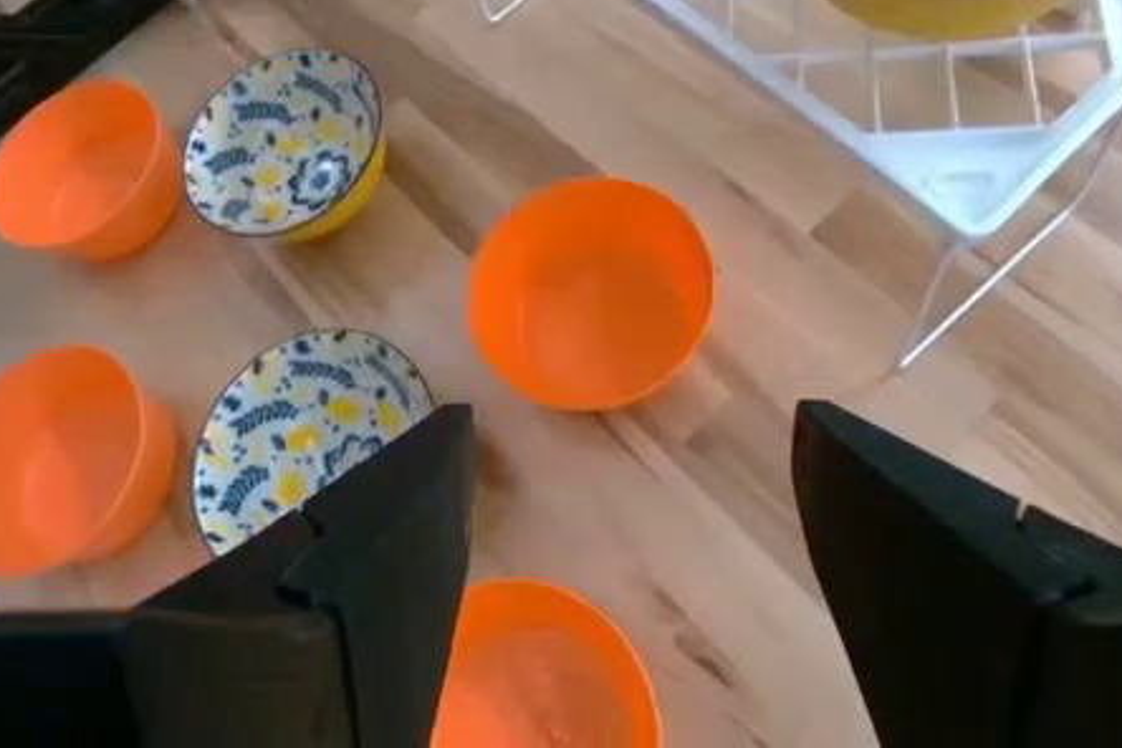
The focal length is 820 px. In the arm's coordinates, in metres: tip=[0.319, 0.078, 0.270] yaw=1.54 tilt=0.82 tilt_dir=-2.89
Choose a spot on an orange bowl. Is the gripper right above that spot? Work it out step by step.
Orange bowl: pixel (539, 660)
Spot straight below the gripper: (776, 592)
Error right in the picture ≈ -0.105 m
Error up in the picture ≈ -0.028 m
Picture right, in the arm's axes = (cos(yaw), sin(yaw)) = (cos(1.54), sin(1.54)) = (0.031, 1.000)
Picture up, in the arm's axes = (-sin(yaw), cos(yaw)) = (-1.000, 0.031)
Move = error right · picture right + error up · picture up = -0.105 · (0.031, 1.000) + (-0.028) · (-1.000, 0.031) = (0.025, -0.106) m
Goal = tip + move = (0.319, 0.078) + (0.025, -0.106) = (0.344, -0.028) m
Distance to move = √(0.025² + (-0.106)²) = 0.109 m
Lined up (within 0.02 m)? 0.109 ≥ 0.02, so no
